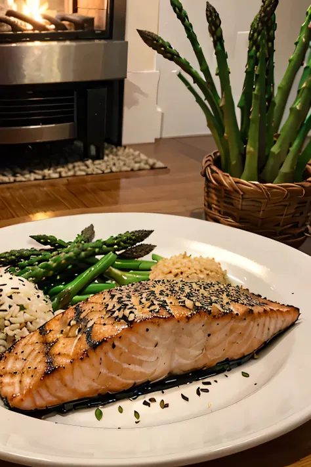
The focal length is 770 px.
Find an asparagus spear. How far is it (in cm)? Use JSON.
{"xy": [256, 116], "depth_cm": 81.8}
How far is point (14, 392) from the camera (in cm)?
57.9
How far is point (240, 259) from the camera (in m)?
0.756
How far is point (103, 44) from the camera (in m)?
1.223
